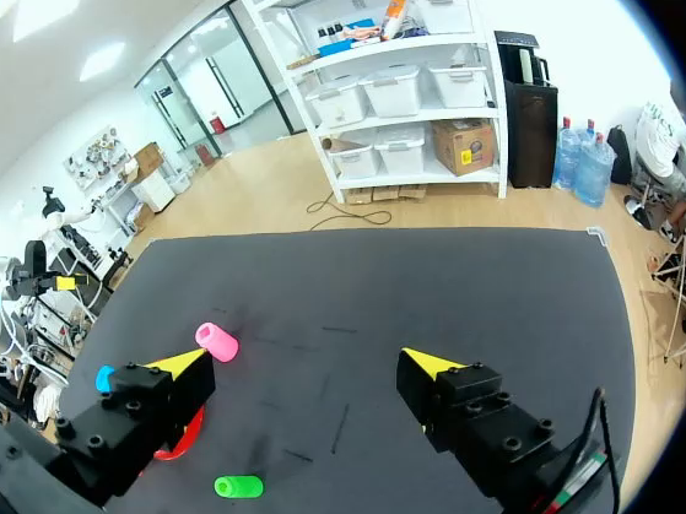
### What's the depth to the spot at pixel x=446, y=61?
Roughly 1.10 metres

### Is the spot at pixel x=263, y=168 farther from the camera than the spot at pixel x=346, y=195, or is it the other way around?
The spot at pixel x=263, y=168

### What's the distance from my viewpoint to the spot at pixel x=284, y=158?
Roughly 2.75 metres

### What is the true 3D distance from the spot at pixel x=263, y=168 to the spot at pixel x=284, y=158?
Roughly 0.27 metres

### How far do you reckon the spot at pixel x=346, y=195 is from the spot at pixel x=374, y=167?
Roughly 0.32 metres

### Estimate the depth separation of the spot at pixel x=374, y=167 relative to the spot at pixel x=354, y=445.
Roughly 1.32 metres

